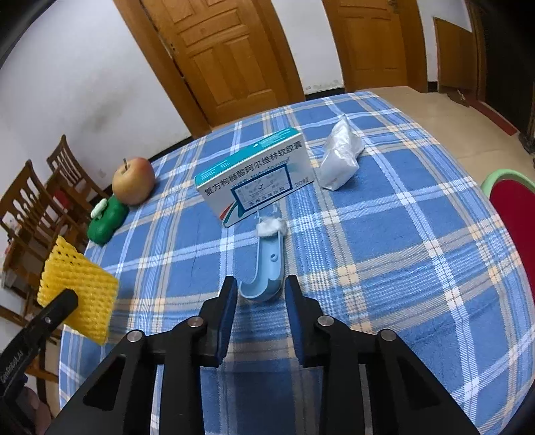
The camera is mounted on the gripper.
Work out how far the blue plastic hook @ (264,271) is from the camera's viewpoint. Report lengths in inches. 5.2 inches
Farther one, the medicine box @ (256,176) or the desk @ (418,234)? the medicine box
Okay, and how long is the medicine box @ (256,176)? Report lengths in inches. 3.5 inches
